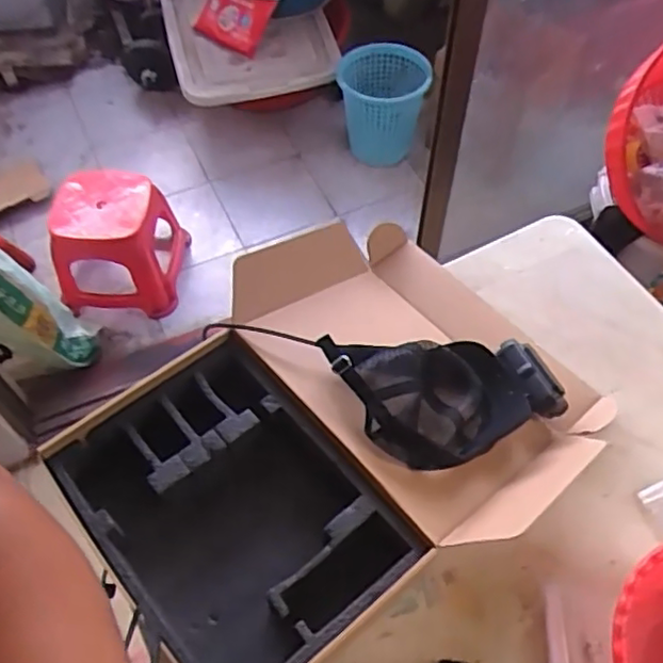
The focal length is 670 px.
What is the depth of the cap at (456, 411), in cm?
81.6
